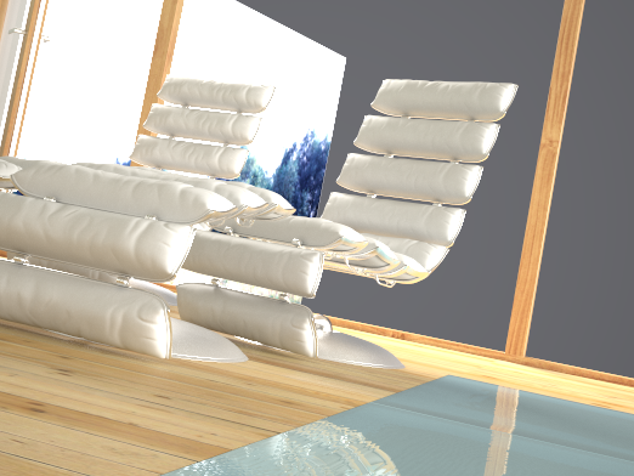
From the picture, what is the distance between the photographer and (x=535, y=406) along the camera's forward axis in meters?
2.93

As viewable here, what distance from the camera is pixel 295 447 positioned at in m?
1.64

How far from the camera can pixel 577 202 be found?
457 centimetres

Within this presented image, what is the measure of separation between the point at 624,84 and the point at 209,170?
1790 mm

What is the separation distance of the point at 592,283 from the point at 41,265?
2236 mm

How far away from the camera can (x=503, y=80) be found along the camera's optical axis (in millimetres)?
4689

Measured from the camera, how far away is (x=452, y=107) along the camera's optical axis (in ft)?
12.0

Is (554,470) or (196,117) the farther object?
(196,117)

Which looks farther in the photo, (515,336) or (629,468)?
(515,336)

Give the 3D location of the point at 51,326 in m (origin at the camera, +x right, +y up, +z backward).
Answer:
(-0.59, -0.19, -2.38)

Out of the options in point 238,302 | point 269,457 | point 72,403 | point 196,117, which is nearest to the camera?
point 269,457

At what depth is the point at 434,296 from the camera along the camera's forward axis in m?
4.71

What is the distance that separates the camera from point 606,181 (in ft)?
14.9

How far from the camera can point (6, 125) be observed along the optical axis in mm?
4583

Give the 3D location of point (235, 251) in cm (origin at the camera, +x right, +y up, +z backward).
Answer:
(-24, -4, -309)

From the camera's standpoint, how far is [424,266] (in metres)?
3.32

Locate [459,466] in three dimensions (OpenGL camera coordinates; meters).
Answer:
(0.23, -0.36, -1.74)

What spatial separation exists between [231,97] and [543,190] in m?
1.39

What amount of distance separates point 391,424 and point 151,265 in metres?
0.61

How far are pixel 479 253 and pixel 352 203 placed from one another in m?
1.19

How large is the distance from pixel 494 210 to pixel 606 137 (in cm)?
56

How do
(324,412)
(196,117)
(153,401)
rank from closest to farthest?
(153,401), (324,412), (196,117)

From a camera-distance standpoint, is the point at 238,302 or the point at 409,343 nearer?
the point at 238,302
